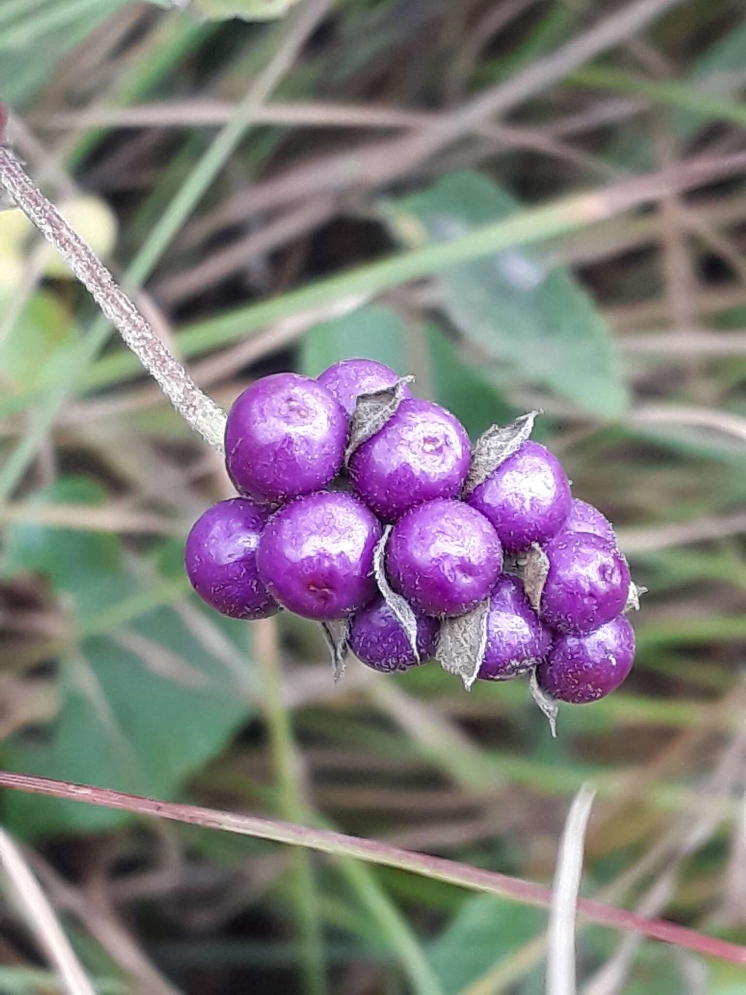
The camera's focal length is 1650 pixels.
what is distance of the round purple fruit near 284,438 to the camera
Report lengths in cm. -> Its depth is about 5.3 cm.
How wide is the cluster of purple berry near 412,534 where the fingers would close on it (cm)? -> I'd say 0.8 cm.
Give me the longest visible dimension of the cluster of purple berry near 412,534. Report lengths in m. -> About 0.014 m.
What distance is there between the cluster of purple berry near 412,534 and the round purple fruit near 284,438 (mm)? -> I get 5 mm.
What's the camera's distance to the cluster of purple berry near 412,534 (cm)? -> Looks like 5.3 cm.
